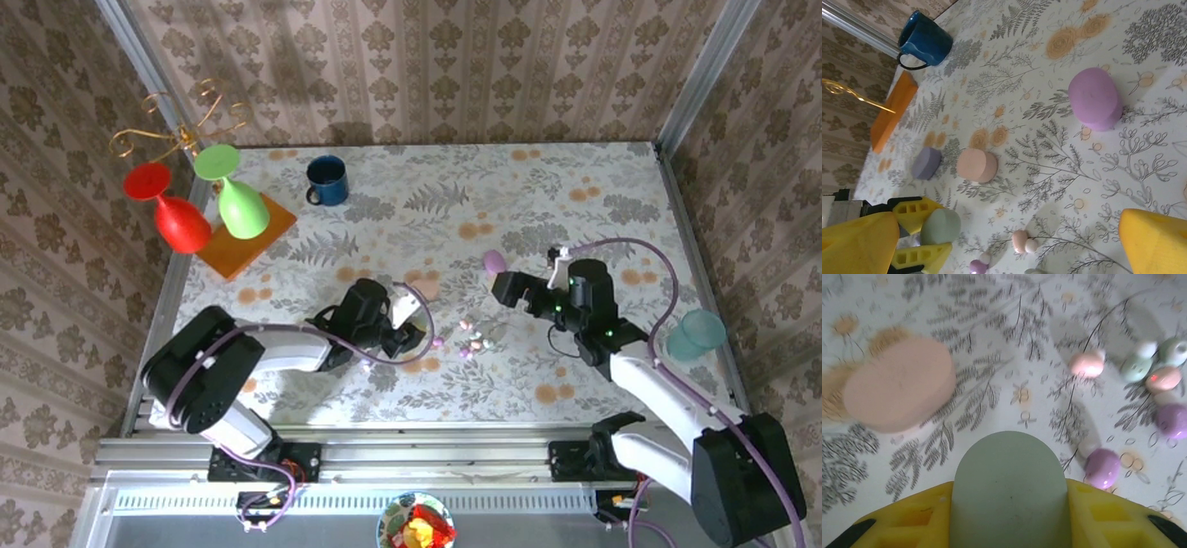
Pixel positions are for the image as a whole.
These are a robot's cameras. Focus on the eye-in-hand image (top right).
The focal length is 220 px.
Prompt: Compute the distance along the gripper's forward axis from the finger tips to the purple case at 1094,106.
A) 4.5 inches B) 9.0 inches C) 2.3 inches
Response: A

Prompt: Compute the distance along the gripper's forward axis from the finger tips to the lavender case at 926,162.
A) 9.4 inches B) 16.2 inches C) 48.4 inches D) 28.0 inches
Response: A

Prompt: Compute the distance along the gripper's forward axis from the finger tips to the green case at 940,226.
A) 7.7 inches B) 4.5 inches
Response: B

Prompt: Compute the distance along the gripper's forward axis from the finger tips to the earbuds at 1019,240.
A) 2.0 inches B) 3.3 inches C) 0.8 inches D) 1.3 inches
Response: B

